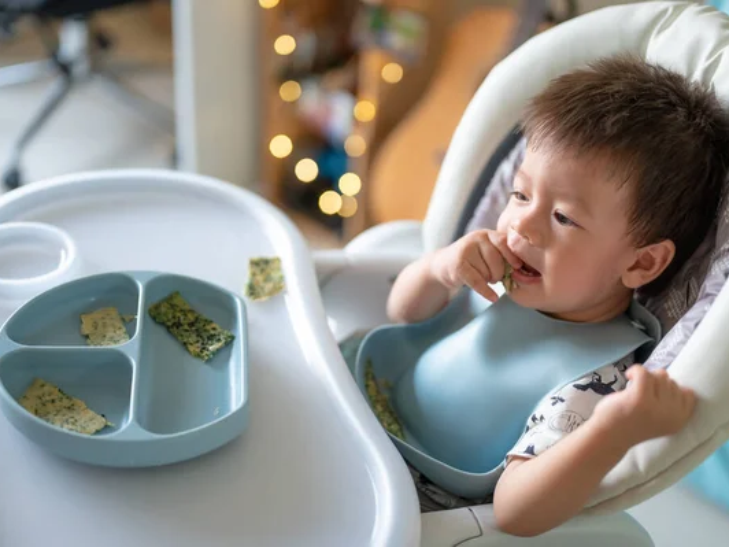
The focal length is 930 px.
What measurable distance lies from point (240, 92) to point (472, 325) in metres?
1.41

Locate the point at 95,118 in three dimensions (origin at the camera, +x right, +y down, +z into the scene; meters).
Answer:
(-0.80, -0.46, 2.77)

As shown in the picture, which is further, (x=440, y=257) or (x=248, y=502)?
(x=440, y=257)

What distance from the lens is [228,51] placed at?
2.25 metres

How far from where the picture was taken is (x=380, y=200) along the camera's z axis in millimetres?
2232

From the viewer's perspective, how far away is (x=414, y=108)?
7.43 ft

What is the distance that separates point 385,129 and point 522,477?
1.51 metres

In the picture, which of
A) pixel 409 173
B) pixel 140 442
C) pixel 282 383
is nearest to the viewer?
pixel 140 442

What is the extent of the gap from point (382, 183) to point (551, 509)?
4.71ft

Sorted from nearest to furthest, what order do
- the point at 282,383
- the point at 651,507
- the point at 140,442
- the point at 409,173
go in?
the point at 140,442 → the point at 282,383 → the point at 651,507 → the point at 409,173

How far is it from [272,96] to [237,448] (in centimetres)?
156

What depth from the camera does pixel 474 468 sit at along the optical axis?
3.35 ft

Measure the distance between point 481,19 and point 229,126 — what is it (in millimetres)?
682

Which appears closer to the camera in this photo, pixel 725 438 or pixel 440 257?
pixel 725 438

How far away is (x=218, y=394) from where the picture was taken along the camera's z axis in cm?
96

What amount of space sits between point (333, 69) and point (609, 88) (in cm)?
157

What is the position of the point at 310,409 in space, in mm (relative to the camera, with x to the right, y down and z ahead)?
(-55, 138, 944)

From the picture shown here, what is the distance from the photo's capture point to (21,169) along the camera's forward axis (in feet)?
8.05

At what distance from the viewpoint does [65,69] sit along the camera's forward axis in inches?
102

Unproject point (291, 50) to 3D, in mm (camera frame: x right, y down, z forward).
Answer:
(-184, -561, 2332)

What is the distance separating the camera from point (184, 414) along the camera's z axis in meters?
0.93

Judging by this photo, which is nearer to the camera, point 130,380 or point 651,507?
point 130,380

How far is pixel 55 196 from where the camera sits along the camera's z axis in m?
1.18
